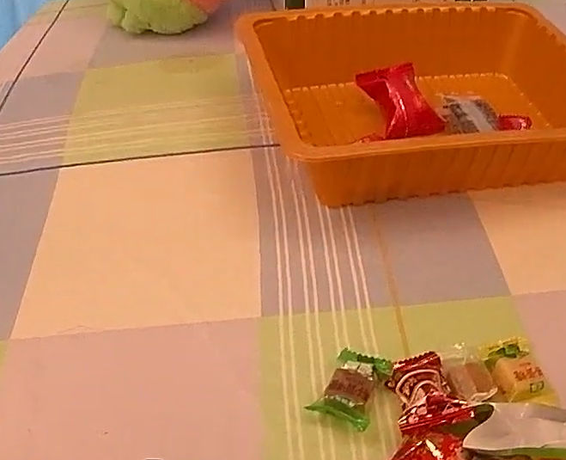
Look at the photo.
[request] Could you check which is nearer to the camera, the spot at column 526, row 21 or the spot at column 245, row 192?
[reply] spot at column 245, row 192
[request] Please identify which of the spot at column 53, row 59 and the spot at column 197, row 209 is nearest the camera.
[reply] spot at column 197, row 209
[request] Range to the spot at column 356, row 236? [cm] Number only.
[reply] 40.6
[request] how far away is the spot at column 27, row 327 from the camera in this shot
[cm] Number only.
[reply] 35.1
